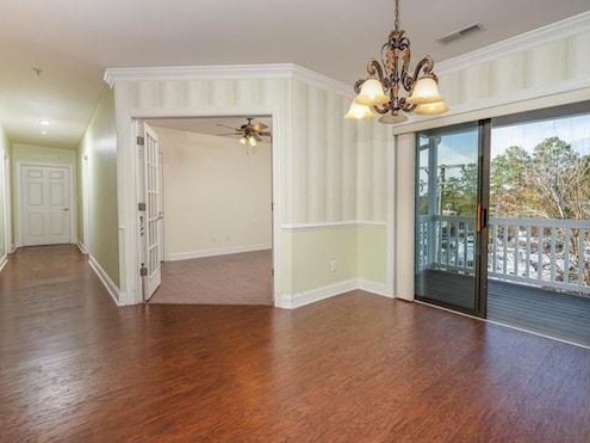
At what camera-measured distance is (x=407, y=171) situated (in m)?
3.53

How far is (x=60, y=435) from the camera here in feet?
5.64

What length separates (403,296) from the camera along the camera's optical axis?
143 inches

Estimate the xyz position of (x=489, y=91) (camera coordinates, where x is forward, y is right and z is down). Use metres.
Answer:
(2.78, 1.72, -1.15)

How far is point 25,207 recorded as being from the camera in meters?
8.20

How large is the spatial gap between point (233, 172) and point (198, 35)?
14.8ft

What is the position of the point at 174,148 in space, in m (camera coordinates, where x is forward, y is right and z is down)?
(6.38, -2.24, -1.38)

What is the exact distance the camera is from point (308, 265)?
3.61 m

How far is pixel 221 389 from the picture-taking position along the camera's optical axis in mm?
2051

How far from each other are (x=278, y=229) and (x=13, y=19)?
8.56ft

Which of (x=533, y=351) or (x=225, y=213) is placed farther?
(x=225, y=213)

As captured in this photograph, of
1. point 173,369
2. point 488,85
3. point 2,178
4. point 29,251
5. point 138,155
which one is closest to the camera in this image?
point 173,369

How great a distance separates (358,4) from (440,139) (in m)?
1.71

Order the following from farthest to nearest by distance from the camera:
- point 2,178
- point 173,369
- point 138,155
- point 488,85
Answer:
point 2,178 > point 138,155 > point 488,85 > point 173,369

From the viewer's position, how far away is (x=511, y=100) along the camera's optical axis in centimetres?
263

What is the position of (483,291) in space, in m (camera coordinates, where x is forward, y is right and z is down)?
(3.02, 1.77, 0.66)

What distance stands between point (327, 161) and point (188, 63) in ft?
5.56

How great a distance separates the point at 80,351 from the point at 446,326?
2942 millimetres

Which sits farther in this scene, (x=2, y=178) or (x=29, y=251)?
(x=29, y=251)

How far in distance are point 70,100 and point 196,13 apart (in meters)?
3.14

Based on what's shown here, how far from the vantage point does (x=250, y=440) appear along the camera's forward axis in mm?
1633

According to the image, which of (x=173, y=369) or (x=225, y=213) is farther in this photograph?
(x=225, y=213)

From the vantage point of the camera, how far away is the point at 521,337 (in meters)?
2.64
